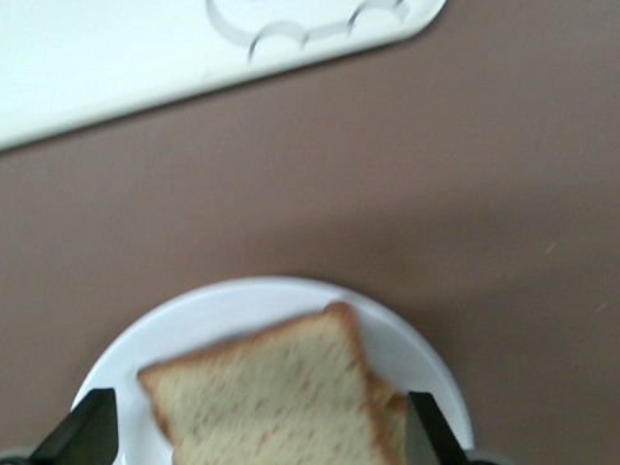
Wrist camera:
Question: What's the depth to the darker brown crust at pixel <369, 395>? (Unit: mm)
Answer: 238 millimetres

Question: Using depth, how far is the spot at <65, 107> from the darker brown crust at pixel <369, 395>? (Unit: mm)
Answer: 223 millimetres

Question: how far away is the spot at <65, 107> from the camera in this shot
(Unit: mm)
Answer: 266 millimetres

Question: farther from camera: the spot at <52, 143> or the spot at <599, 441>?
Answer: The spot at <599, 441>

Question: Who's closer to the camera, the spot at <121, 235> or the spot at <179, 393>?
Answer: The spot at <179, 393>

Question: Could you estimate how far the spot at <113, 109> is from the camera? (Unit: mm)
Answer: 268 millimetres

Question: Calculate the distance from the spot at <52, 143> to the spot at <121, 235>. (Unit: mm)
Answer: 64 millimetres

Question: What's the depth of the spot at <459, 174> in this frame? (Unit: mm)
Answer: 286 millimetres

